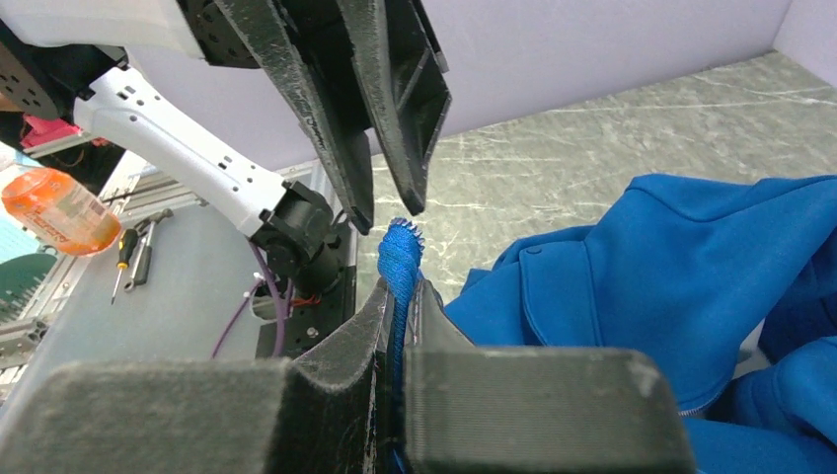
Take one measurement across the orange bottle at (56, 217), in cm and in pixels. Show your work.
Physical span: about 10.8 cm
Edges: (40, 237), (82, 186)
Apparent span = sqrt((82 - 40)^2 + (237 - 186)^2) = 66 px
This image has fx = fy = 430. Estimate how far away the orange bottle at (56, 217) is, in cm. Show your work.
Distance from the camera = focal length * physical span / apparent span = 430 * 10.8 / 66 = 70.4 cm
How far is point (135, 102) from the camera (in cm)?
40.1
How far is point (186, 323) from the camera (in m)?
0.59
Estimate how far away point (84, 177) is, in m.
1.25
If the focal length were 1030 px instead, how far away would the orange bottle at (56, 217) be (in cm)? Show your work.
Distance from the camera = focal length * physical span / apparent span = 1030 * 10.8 / 66 = 168.5 cm
